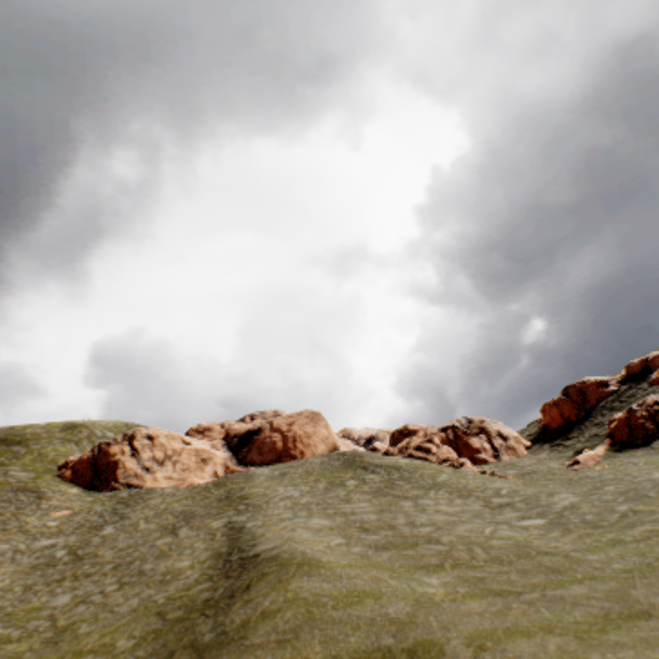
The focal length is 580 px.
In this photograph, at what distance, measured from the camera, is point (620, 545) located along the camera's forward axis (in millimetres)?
19848

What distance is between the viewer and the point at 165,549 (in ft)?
95.7

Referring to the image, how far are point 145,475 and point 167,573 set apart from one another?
27.0 meters

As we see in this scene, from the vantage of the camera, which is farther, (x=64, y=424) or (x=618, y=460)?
(x=64, y=424)

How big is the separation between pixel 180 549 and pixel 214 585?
8050 mm

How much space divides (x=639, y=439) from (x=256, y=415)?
51518mm

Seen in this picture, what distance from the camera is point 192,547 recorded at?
1116 inches

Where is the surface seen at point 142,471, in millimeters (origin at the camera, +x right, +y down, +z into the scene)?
(-15861, 12500, 50875)

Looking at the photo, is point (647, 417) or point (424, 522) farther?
point (647, 417)

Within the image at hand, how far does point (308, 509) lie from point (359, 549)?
8923 mm

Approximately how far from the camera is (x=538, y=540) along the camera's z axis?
22391 mm

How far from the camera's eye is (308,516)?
29.1 m

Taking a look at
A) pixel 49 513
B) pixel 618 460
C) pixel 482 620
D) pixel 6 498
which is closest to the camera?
pixel 482 620

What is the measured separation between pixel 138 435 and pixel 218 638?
1634 inches

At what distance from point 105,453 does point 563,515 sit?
136 feet

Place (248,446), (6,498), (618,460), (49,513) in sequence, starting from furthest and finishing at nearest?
(248,446) > (6,498) > (49,513) > (618,460)

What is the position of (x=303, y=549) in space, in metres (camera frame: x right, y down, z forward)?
(-0.88, 8.28, 21.35)

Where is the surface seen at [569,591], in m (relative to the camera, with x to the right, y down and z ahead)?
(7.02, 7.67, 16.01)

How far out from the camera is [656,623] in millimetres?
13085

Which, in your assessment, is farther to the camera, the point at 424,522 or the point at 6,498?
the point at 6,498

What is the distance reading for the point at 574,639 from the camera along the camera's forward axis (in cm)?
1287

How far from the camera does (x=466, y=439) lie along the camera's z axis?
50.2 metres

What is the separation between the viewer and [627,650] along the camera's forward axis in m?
12.0
